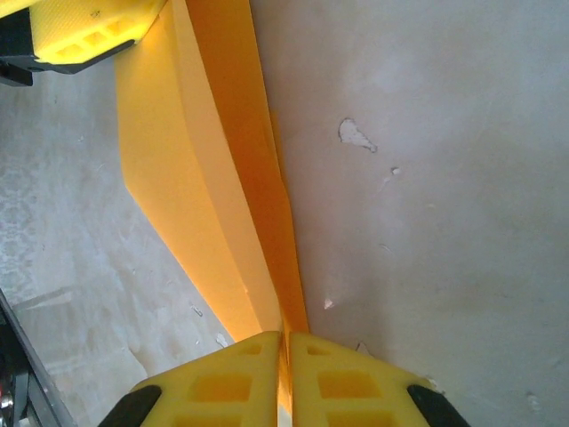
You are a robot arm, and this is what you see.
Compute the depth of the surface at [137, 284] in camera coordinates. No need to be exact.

Around 6 inches.

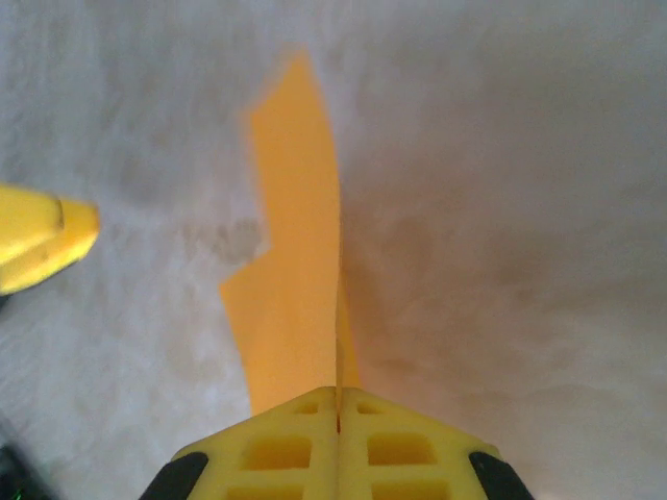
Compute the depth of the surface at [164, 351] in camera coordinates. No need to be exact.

Around 11 inches.

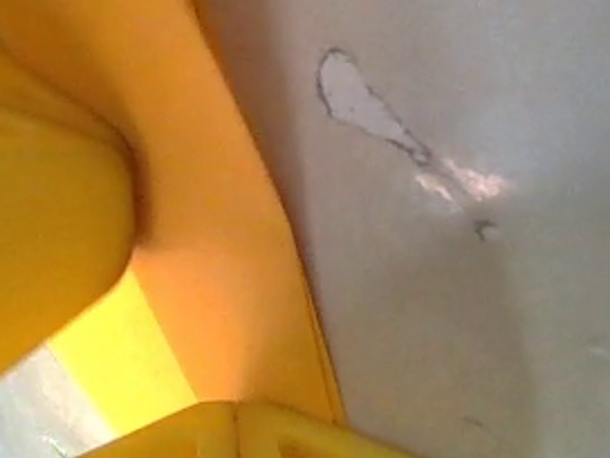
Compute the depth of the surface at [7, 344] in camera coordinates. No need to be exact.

Around 3 inches.

